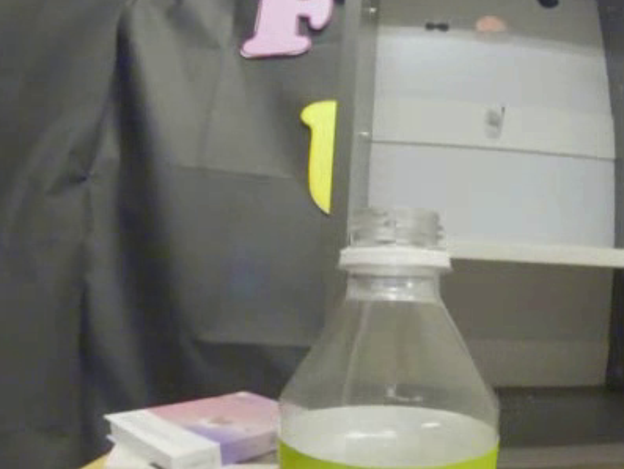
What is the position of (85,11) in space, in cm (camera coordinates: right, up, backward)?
(-59.6, 65.7, -108.6)

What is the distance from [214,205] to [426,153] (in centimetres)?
53.5

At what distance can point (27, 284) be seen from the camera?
0.904m

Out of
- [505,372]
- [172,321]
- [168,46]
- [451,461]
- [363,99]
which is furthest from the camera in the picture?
[168,46]

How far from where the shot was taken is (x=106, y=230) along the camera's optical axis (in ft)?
3.540

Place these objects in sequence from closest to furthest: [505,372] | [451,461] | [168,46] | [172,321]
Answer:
[451,461] < [505,372] < [172,321] < [168,46]

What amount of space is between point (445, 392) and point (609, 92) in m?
0.767

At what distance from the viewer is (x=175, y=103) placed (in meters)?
1.151

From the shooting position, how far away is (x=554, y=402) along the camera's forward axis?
51.9 centimetres

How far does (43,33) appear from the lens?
95.3 centimetres

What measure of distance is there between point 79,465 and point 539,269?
1022 mm

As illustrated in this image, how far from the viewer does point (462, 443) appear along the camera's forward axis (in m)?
0.098

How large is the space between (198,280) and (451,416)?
0.980 meters

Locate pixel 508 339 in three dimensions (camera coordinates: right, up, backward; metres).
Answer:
(0.263, -0.158, -0.622)

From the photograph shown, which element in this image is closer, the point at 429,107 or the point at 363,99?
the point at 363,99

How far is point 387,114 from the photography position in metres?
0.706

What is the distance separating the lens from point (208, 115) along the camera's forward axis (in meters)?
1.150

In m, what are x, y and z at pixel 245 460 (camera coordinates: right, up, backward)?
(-0.085, -0.300, -0.536)

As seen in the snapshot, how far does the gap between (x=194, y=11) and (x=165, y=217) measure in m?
0.686

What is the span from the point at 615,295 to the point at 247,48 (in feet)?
3.526

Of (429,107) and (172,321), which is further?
(172,321)

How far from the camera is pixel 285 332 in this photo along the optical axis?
0.998 metres

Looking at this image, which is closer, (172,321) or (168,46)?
(172,321)
